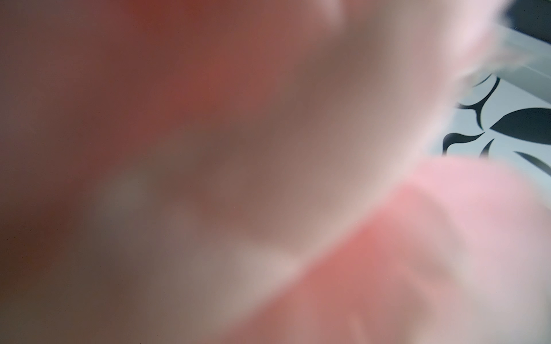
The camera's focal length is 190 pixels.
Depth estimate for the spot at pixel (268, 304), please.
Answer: 2.6 inches
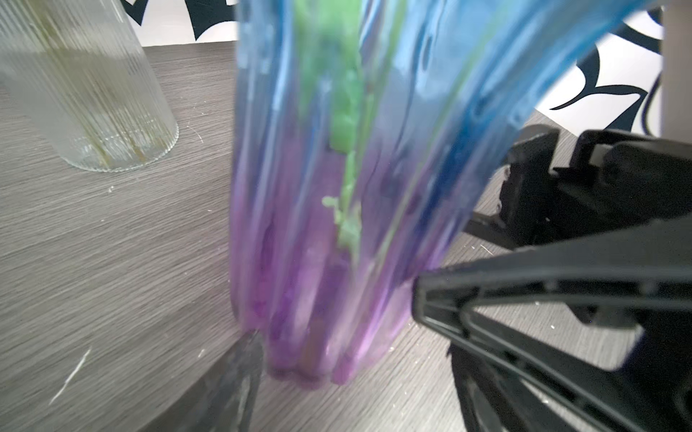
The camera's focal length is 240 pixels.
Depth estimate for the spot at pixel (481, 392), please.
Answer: 2.9 inches
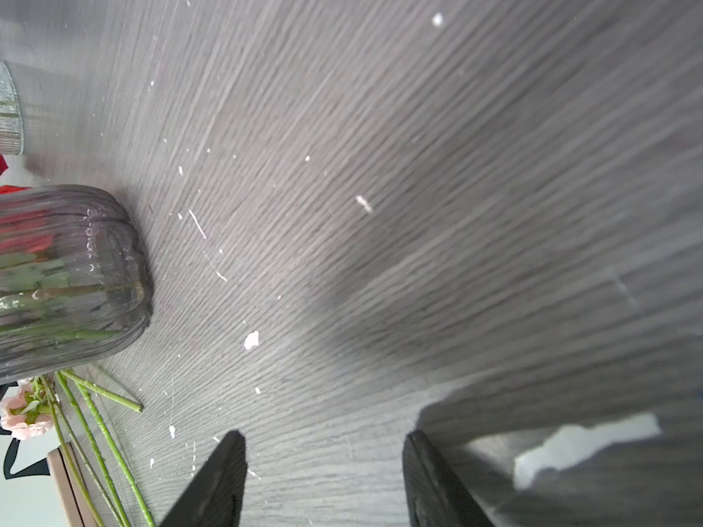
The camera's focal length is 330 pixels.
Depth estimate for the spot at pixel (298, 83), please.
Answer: 3.8 inches
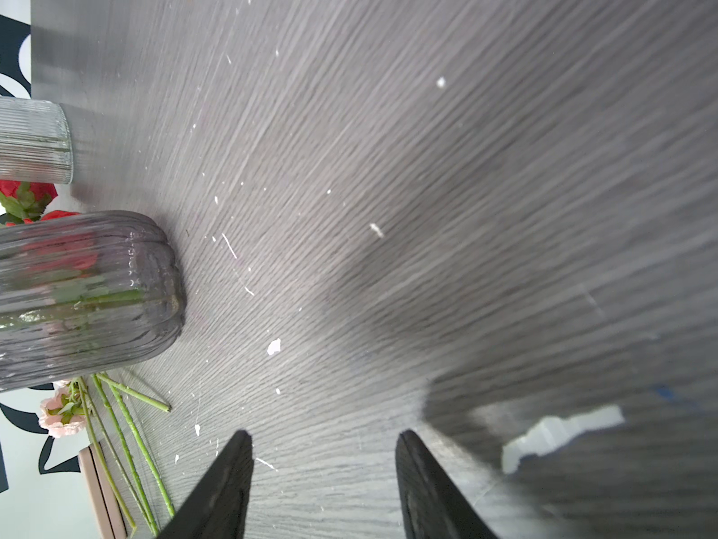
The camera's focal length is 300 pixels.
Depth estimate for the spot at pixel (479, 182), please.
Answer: 3.2 inches
